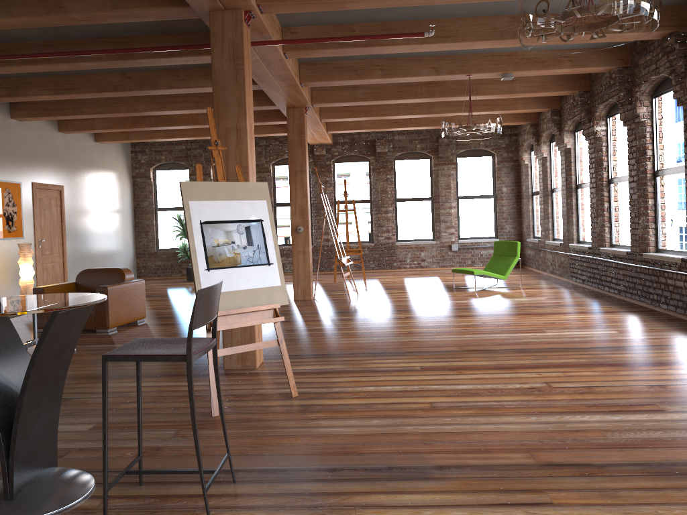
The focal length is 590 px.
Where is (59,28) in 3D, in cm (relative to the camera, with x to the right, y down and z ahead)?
(-300, -213, 627)

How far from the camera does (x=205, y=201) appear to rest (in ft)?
13.8

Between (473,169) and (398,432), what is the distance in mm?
11493

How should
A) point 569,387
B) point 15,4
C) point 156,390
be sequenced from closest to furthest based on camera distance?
point 569,387
point 156,390
point 15,4

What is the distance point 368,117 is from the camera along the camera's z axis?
10891mm

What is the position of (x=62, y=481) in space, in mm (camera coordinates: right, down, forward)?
(-1311, 1176, 2775)

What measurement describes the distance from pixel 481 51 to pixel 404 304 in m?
3.65

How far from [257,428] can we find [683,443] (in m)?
2.37

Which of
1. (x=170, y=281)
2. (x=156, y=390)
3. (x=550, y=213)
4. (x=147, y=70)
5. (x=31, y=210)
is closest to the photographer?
(x=156, y=390)

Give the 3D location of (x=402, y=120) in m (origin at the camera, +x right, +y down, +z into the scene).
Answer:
(1.23, -2.27, 12.28)

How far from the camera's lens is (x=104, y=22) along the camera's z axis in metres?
5.38

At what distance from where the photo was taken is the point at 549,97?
10.7 meters

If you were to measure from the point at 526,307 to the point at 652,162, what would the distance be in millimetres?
2451

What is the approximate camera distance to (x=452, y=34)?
6.41 metres

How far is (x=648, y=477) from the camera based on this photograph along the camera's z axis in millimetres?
2755

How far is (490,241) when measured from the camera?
556 inches

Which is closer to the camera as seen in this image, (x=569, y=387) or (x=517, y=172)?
(x=569, y=387)

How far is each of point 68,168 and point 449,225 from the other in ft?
27.4

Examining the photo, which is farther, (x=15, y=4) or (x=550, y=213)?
(x=550, y=213)

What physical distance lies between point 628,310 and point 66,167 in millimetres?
9997

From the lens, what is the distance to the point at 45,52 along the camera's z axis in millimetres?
6003

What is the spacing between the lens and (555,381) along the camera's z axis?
4381 mm

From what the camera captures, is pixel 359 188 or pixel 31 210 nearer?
pixel 31 210
